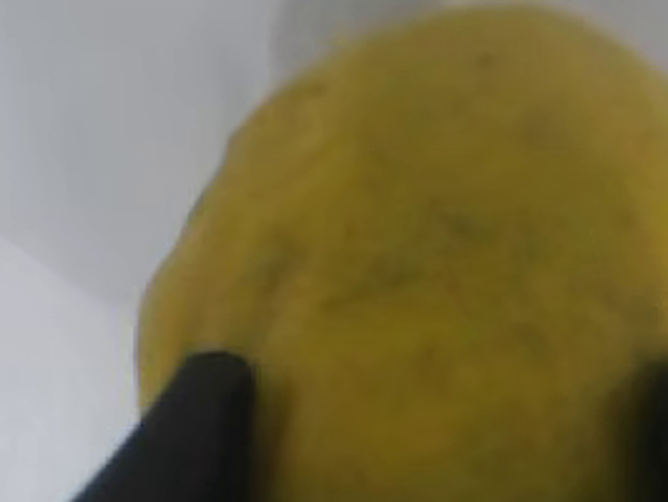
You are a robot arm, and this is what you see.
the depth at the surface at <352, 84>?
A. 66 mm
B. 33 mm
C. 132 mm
C
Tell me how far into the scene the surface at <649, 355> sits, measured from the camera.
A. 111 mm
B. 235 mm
A
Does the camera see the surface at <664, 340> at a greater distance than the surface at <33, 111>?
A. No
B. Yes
A
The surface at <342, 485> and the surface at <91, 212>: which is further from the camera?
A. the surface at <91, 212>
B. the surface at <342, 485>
A
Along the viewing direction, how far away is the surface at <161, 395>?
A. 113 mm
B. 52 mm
A
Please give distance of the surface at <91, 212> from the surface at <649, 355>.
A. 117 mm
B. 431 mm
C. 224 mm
A
